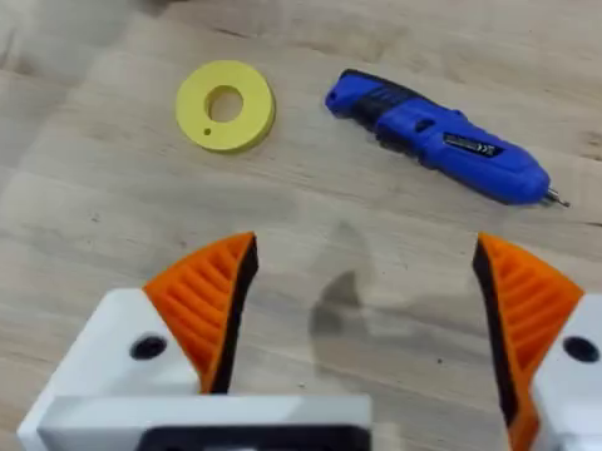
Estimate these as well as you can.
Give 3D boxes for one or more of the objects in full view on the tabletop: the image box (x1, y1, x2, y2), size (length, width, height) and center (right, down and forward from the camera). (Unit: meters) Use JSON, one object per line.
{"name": "blue electric screwdriver", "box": [325, 69, 569, 207], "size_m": [0.214, 0.050, 0.046], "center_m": [0.124, -0.072, 0.392]}

